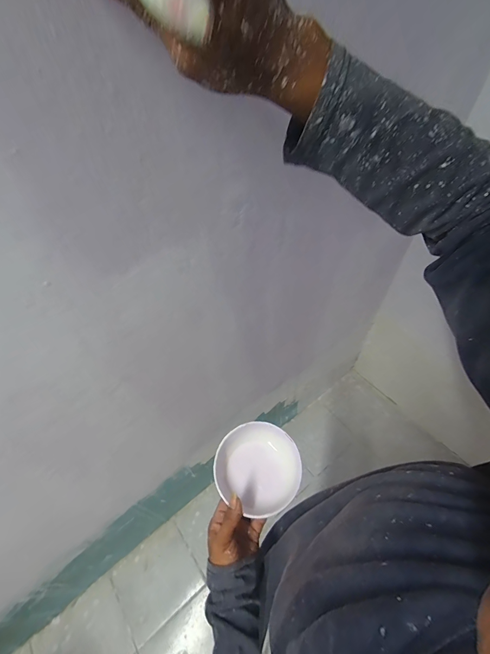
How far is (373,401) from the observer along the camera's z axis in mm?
1632

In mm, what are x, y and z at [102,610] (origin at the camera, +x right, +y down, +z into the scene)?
(-544, 1081, 1149)

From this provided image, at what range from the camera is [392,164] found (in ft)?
0.85

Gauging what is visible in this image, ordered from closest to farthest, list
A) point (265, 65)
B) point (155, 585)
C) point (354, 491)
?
point (265, 65), point (354, 491), point (155, 585)

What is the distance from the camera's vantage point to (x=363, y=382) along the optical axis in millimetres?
1665

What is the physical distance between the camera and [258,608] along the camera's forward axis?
40.9 centimetres

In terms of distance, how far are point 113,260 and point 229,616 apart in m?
0.50

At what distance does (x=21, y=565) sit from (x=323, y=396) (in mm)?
1347

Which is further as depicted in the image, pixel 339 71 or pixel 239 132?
pixel 239 132

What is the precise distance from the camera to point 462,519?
0.19 meters

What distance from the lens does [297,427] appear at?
1589 millimetres

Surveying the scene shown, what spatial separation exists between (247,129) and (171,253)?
0.20 metres

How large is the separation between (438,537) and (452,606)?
3.8 cm

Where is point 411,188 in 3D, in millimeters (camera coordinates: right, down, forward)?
(151, -126, 274)

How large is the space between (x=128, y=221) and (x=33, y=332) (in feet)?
0.64

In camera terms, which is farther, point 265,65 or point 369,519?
point 369,519

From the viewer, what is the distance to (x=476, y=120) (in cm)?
37.2

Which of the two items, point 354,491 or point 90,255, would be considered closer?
point 354,491

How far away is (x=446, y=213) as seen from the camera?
27.8 centimetres

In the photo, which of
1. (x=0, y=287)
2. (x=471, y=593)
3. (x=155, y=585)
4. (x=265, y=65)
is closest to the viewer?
(x=471, y=593)

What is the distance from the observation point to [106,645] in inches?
42.89

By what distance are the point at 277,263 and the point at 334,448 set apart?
3.243 ft

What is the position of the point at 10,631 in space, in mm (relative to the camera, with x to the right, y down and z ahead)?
(-773, 1002, 993)
